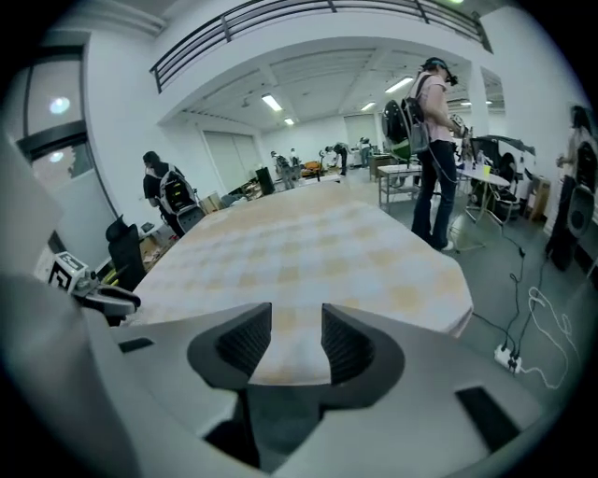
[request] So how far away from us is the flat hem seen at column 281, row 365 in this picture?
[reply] about 11.6 cm
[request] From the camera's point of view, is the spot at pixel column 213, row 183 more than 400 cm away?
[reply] nope
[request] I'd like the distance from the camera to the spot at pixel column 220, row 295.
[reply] about 21.6 cm
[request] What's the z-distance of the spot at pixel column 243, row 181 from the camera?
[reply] about 446.4 cm
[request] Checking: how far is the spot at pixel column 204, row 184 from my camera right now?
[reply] about 262.2 cm
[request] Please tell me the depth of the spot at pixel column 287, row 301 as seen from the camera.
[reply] about 18.4 cm
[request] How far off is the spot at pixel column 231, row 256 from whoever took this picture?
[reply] about 30.9 cm
